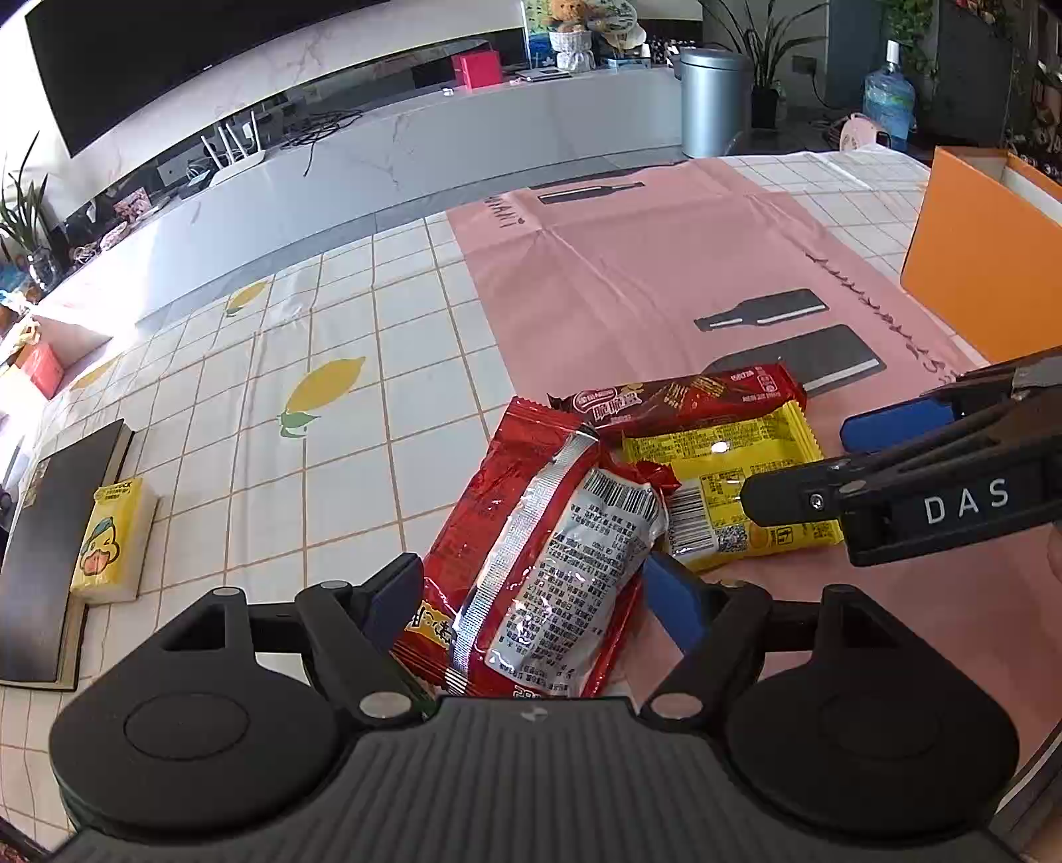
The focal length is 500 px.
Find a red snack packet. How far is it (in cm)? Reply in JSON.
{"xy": [532, 582], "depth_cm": 16.1}
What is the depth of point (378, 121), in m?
1.20
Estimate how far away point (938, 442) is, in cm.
9.3
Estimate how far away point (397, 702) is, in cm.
6.1
